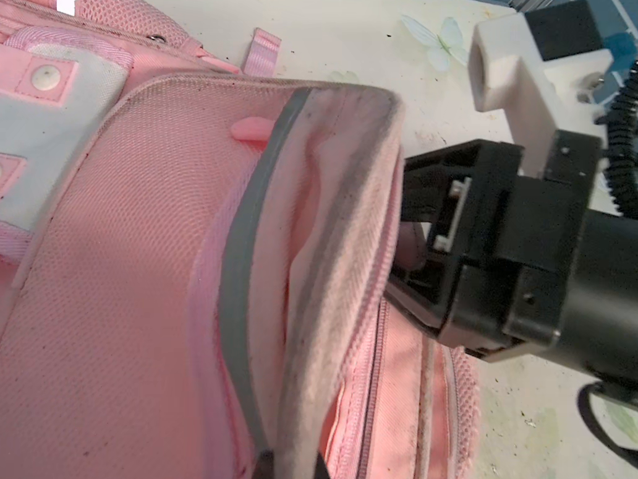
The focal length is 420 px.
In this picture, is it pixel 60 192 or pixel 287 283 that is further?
pixel 60 192

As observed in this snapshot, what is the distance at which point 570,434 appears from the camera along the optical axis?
0.400 meters

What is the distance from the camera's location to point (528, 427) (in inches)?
14.93

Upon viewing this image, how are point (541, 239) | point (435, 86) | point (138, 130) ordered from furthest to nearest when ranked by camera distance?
point (435, 86), point (138, 130), point (541, 239)

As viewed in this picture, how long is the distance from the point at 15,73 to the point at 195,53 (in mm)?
112

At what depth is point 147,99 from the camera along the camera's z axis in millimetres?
222

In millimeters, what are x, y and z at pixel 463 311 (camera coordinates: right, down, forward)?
(48, 23, 144)

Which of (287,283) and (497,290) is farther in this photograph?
(497,290)

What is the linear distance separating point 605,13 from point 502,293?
697 mm

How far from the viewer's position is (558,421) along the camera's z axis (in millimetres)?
398

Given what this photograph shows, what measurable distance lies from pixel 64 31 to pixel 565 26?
0.263 meters

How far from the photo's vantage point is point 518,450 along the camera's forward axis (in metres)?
0.364

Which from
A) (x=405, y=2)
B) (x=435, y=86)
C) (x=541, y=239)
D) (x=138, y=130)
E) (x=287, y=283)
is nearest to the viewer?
(x=287, y=283)

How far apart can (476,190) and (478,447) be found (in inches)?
10.42

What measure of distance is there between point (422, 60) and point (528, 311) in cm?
44.3

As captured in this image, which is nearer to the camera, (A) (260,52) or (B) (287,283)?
(B) (287,283)

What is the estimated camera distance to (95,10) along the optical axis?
261 mm

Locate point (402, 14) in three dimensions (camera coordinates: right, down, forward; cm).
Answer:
(10.2, -26.3, 52.3)

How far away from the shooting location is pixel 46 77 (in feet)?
0.703

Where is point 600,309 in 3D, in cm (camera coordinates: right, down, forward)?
(9.2, 2.1, 14.5)

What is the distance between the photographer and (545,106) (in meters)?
0.174

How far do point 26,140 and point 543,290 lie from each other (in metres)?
0.229

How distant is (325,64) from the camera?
42.5 cm
